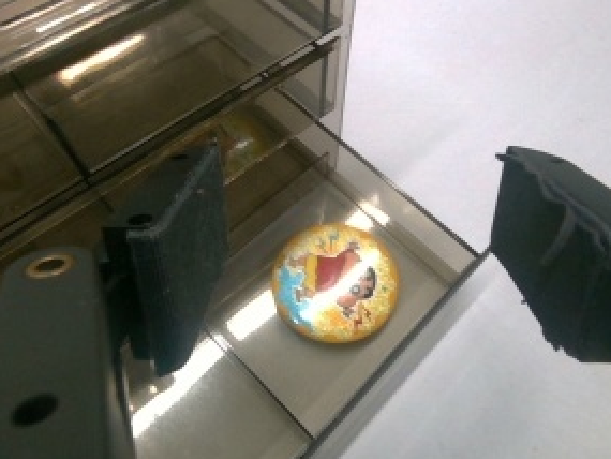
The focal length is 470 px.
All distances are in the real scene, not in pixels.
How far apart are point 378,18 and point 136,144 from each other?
0.175 meters

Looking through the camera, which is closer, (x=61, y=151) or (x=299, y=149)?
(x=61, y=151)

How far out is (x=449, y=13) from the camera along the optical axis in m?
0.238

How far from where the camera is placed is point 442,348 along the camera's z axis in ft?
0.518

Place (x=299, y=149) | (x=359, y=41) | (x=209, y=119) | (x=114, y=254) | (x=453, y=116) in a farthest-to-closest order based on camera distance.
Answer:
(x=359, y=41) > (x=453, y=116) > (x=299, y=149) > (x=209, y=119) > (x=114, y=254)

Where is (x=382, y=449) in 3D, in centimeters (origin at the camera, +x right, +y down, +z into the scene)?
(2.4, 6.8, 14.3)

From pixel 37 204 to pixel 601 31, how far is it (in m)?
0.272

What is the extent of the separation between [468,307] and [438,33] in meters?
0.144

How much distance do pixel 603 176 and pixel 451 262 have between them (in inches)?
3.39

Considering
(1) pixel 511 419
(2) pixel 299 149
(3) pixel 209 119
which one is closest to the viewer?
(3) pixel 209 119

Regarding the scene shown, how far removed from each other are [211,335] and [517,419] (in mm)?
104

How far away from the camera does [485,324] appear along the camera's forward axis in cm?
16.2

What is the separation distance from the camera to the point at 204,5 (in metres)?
0.096

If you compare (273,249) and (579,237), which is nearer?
(579,237)

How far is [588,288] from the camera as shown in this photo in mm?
76

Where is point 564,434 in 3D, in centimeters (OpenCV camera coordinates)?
(8.3, 6.6, 14.5)

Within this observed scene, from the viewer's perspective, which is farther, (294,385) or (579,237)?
(294,385)

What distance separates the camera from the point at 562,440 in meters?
0.144

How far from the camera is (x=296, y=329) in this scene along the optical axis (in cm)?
15.6

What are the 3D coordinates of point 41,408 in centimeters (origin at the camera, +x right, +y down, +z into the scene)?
(-2.9, 2.0, 5.3)

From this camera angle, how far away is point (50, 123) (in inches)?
3.49

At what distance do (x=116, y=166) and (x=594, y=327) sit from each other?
101mm

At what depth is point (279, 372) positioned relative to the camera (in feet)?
0.499
